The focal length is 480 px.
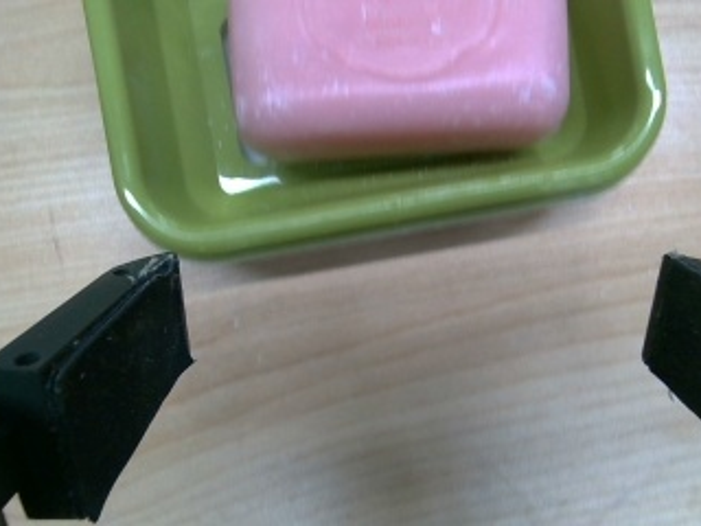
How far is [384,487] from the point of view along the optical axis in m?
0.144

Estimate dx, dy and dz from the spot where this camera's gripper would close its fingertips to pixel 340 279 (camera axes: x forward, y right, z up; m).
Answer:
(0.032, -0.017, 0.001)

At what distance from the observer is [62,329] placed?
0.065 metres

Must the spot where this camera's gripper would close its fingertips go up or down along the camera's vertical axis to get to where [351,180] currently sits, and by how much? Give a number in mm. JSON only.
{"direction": "up", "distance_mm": 30}

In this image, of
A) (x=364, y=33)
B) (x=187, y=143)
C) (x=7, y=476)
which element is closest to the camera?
(x=7, y=476)

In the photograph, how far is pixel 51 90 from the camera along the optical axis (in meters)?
0.146

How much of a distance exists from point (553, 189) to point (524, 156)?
0.022 m

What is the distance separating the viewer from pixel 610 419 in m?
0.143

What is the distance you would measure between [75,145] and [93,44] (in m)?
0.047

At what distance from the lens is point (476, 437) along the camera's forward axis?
144 millimetres

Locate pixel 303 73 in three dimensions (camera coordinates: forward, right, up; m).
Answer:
(0.103, -0.010, 0.041)

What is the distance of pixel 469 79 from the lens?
102mm

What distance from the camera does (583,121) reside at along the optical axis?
128mm

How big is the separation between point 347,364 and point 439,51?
0.295 ft

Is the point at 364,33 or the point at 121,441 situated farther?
the point at 364,33

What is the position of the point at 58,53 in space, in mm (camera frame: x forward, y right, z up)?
(146, -89, 64)

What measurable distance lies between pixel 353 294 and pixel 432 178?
0.136 ft

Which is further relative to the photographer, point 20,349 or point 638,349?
point 638,349

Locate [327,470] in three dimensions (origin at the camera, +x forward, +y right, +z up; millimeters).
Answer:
(145, -7, -63)

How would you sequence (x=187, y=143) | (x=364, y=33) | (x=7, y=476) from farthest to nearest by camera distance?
(x=187, y=143), (x=364, y=33), (x=7, y=476)

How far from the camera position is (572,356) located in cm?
14.3

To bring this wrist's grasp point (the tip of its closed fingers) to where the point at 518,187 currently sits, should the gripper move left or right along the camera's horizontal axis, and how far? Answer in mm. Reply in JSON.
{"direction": "right", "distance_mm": 25}

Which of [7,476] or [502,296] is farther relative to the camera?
[502,296]

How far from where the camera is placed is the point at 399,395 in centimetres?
14.4

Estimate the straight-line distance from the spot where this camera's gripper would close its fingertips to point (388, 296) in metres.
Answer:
0.032

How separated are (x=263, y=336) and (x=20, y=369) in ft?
0.292

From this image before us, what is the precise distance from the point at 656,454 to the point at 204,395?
13.9cm
